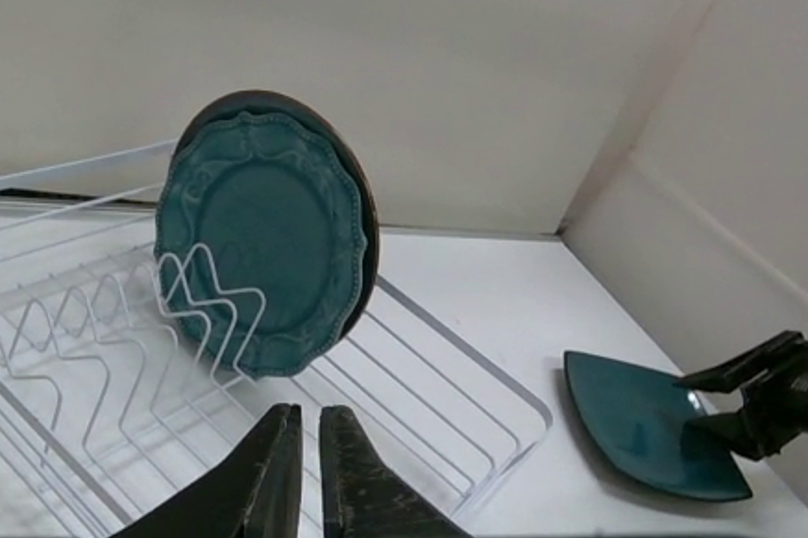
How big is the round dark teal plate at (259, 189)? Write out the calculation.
Actual size: about 21.0 cm
Edges: (266, 93), (266, 374)
Size in the image = 374 - 93 = 281 px
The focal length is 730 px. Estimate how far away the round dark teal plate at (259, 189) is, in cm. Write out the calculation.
Distance = focal length * actual size / size in the image = 730 * 21.0 / 281 = 54.6 cm
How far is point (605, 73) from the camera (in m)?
0.904
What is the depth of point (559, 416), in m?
0.728
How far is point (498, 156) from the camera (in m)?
0.929
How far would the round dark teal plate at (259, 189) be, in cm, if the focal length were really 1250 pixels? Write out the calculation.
Distance = focal length * actual size / size in the image = 1250 * 21.0 / 281 = 93.4 cm
